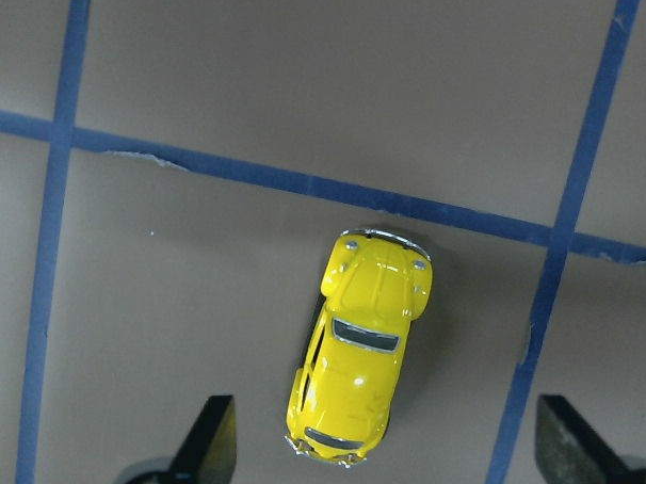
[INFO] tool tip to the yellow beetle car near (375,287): 5.9 centimetres
